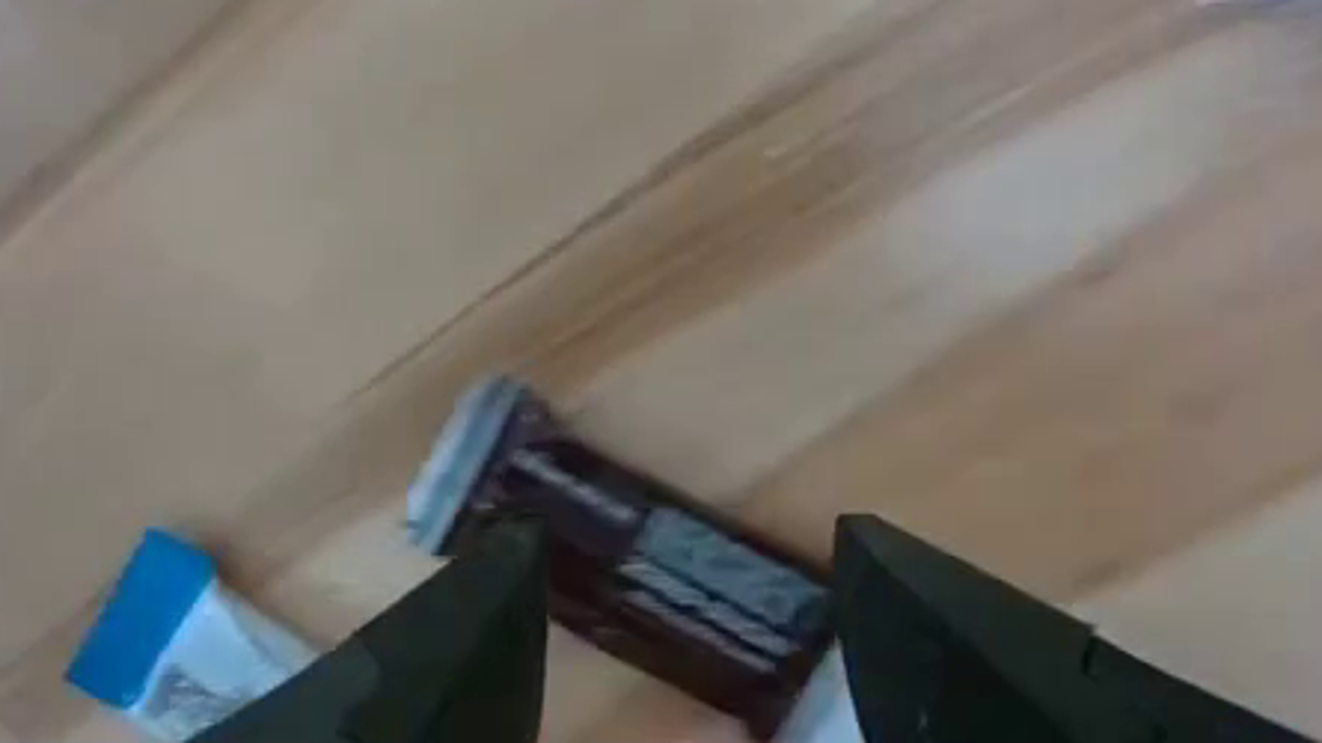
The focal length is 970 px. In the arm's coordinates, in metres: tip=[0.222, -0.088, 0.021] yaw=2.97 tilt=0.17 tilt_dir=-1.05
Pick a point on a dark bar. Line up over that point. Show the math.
Dark bar: pixel (643, 583)
Where the gripper would land: (700, 470)
Gap right in the image ~ -0.008 m
Gap up in the image ~ -0.016 m
Image right, in the arm's axes = (cos(yaw), sin(yaw)) = (cos(2.97), sin(2.97)) = (-0.985, 0.171)
Image up, in the arm's axes = (-sin(yaw), cos(yaw)) = (-0.171, -0.985)
Move = gap right * image right + gap up * image up = -0.008 * (-0.985, 0.171) + (-0.016) * (-0.171, -0.985) = (0.011, 0.014) m
New position = tip + move = (0.222, -0.088) + (0.011, 0.014) = (0.233, -0.074) m
Length of the move = sqrt(0.011**2 + 0.014**2) = 0.018 m
Already lined up (within 0.02 m)? 0.018 < 0.02, so yes
